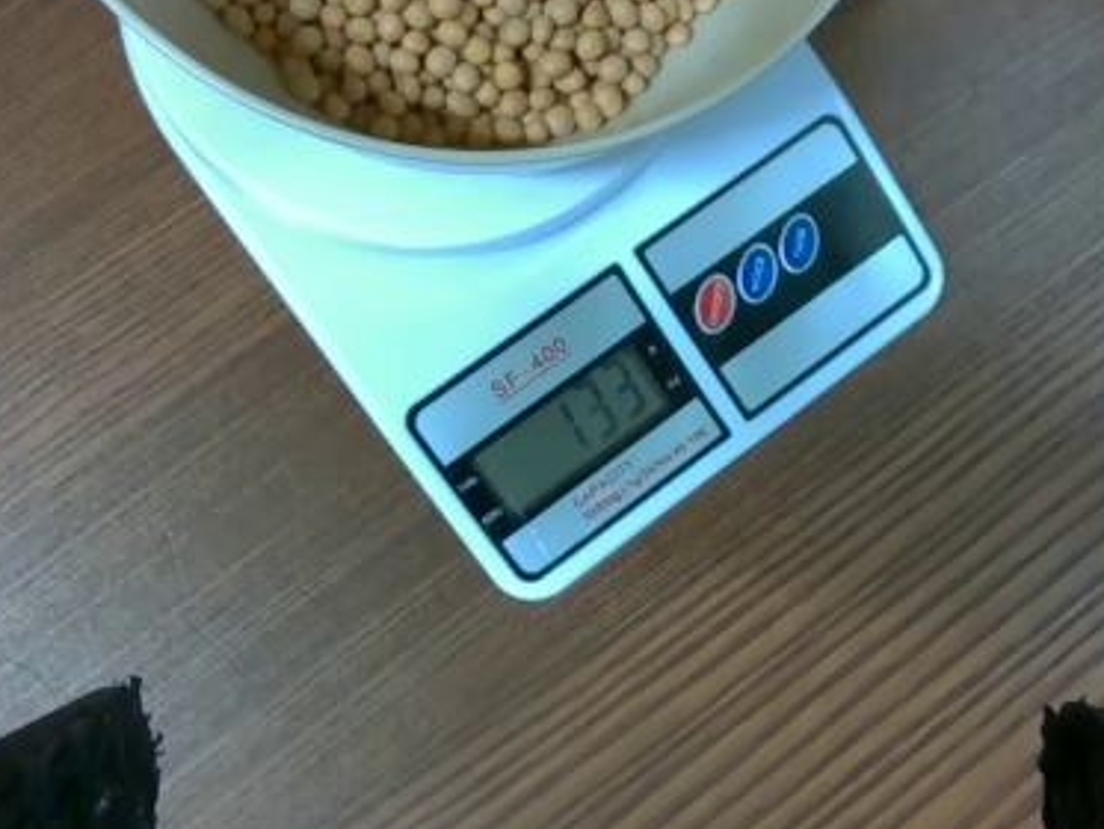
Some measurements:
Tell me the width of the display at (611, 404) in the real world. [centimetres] Roughly 1.9cm.
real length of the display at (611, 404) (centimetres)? close to 5.2cm
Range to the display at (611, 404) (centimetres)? Somewhere near 25.3cm.
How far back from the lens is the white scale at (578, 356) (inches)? 9.8in from the camera.
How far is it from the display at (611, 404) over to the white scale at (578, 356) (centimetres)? 1.5cm
